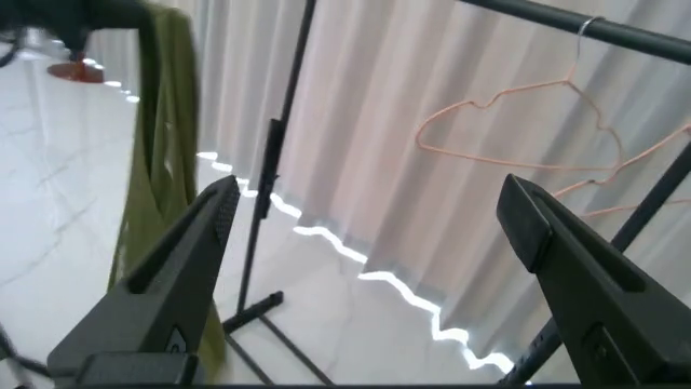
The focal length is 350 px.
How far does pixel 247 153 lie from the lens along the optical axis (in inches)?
74.68

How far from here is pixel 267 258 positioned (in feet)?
4.935

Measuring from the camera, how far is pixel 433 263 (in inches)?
55.38

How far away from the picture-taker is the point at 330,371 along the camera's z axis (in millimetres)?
1142

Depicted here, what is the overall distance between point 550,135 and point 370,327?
906mm

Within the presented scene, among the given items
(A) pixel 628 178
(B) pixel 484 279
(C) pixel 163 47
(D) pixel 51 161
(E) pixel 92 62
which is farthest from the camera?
(E) pixel 92 62

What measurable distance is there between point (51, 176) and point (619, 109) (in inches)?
86.12

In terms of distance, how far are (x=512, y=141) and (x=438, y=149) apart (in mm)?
253

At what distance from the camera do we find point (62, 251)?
1.250 metres

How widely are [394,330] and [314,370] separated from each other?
36.8 centimetres

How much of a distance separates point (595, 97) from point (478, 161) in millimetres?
373

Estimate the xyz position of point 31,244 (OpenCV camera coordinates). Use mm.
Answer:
(-1127, 182, 1238)

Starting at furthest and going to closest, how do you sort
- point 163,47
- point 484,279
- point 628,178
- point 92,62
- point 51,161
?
point 92,62, point 51,161, point 484,279, point 628,178, point 163,47

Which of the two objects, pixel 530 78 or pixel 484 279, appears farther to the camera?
pixel 484 279

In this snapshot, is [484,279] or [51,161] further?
[51,161]

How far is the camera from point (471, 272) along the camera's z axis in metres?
1.286

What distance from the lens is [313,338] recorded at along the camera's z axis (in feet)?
4.042

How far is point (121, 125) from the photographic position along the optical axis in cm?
208.4

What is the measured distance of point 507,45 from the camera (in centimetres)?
109.2

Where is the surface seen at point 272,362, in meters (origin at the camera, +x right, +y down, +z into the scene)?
(-0.233, 0.536, 1.113)

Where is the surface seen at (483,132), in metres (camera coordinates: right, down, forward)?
(0.465, -0.209, 1.191)

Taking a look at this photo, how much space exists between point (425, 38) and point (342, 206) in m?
0.791

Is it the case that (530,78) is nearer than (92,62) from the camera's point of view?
Yes
